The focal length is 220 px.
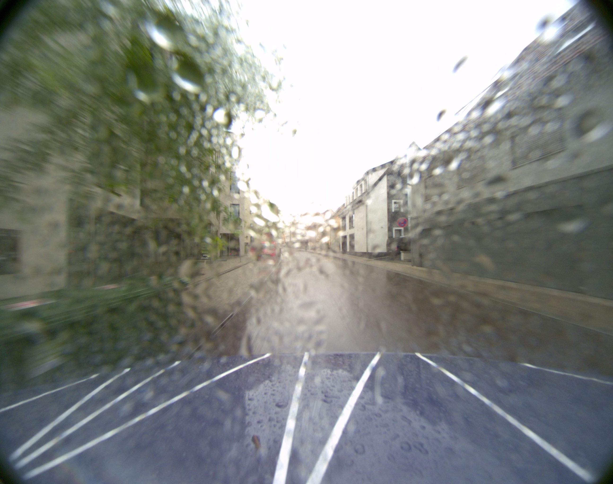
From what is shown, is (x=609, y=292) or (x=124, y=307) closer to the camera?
(x=124, y=307)

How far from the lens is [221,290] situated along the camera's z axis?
313 inches

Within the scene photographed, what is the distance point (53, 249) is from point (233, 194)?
61.6ft

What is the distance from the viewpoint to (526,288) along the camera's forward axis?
696 cm

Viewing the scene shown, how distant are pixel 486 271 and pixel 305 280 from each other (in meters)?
7.20

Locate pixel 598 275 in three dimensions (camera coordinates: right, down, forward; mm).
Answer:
(6958, 744, 5151)

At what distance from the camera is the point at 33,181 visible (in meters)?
5.00

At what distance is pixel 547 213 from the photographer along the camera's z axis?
20.3ft

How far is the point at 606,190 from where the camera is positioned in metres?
5.02

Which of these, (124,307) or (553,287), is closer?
(124,307)

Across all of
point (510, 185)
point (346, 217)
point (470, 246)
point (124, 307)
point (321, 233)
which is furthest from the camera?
point (321, 233)

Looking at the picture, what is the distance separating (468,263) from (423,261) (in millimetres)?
3126

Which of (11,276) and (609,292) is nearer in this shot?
(11,276)

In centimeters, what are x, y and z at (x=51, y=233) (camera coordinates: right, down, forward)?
(-657, -27, 553)

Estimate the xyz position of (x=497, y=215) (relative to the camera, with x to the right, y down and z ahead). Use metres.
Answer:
(6.78, -1.02, 7.68)

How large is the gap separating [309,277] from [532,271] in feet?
26.1

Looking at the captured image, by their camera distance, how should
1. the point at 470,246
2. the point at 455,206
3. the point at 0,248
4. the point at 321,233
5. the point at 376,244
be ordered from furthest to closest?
the point at 321,233, the point at 376,244, the point at 455,206, the point at 470,246, the point at 0,248

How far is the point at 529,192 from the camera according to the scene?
21.7ft

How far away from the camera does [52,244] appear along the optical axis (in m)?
5.52

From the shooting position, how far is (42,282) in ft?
17.3

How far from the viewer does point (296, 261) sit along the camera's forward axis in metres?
19.7

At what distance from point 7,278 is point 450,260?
14193mm

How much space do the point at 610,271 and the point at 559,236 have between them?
1359 mm
